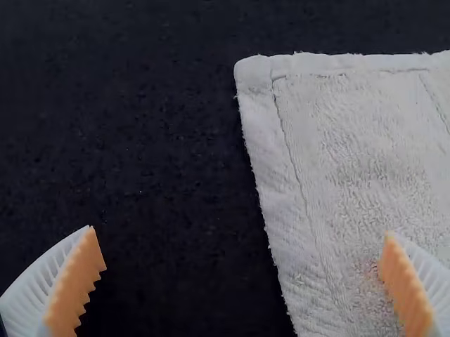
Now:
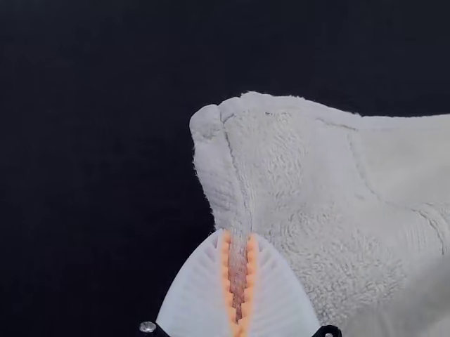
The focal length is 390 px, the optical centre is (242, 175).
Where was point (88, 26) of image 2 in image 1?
out of view
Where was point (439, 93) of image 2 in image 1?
out of view
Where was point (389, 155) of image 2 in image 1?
out of view
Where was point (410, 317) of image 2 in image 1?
out of view
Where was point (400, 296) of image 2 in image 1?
out of view
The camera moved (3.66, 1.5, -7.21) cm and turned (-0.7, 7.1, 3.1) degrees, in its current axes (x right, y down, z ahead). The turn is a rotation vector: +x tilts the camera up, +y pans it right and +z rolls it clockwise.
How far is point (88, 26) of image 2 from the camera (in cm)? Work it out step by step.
In image 1: out of view, so can't triangulate
Depth by eye ~ 22.3 cm
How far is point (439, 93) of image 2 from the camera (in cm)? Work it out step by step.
In image 1: out of view, so can't triangulate
Depth by eye ~ 24.7 cm
